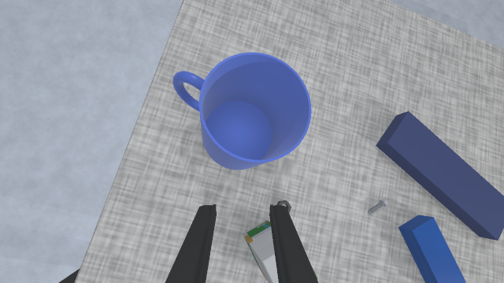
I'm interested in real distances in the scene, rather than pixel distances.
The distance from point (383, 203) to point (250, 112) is 21.5 cm.
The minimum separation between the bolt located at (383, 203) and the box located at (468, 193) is 5.5 cm.
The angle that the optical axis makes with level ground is 76°.
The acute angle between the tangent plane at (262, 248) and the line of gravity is 0°.
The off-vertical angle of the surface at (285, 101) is 0°.
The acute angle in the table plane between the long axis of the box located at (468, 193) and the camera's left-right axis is 40°.
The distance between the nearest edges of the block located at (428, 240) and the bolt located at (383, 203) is 3.5 cm.
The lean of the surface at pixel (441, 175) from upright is 90°.
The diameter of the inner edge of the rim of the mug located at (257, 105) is 8.8 cm.
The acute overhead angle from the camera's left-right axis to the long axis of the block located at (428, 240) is 65°.
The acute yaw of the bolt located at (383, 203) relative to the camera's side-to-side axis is 29°.
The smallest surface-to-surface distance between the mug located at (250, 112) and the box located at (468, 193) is 15.1 cm.
